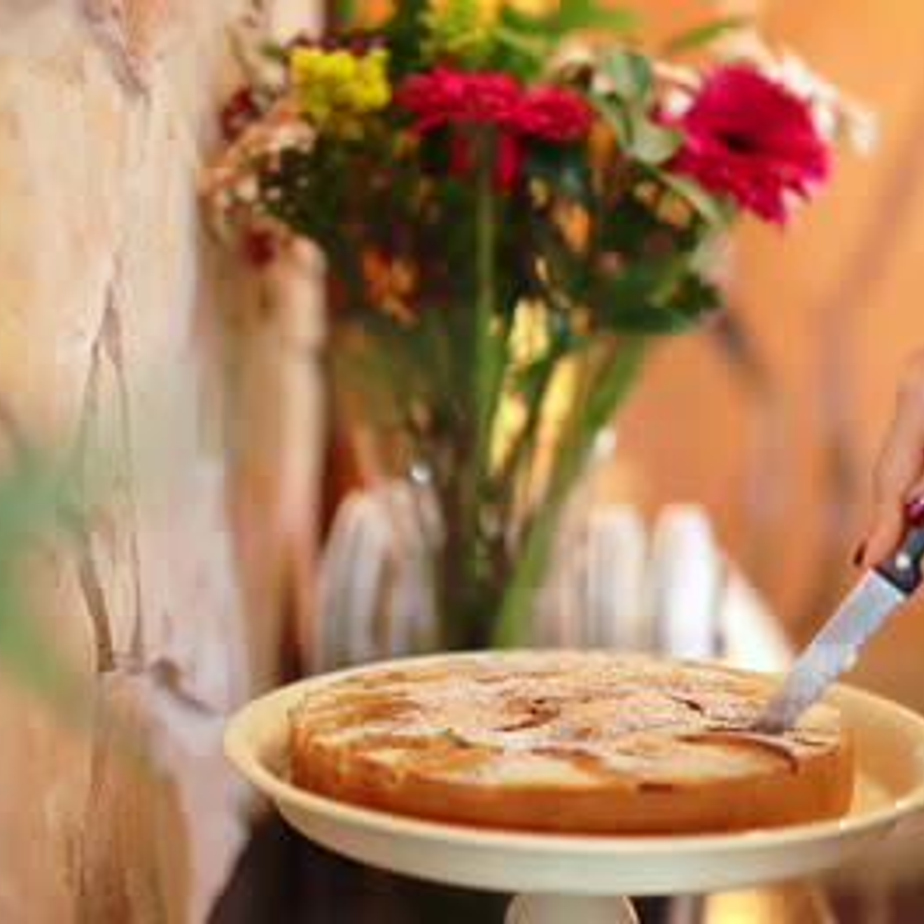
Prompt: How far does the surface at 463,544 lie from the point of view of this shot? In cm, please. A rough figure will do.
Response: 139 centimetres

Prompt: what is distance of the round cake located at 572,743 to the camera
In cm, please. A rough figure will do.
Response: 94 centimetres

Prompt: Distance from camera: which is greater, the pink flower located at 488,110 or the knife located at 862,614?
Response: the pink flower

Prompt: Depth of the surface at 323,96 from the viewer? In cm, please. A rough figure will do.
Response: 124 centimetres

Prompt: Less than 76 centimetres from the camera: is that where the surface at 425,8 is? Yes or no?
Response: no

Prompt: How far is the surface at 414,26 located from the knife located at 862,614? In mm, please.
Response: 501 millimetres

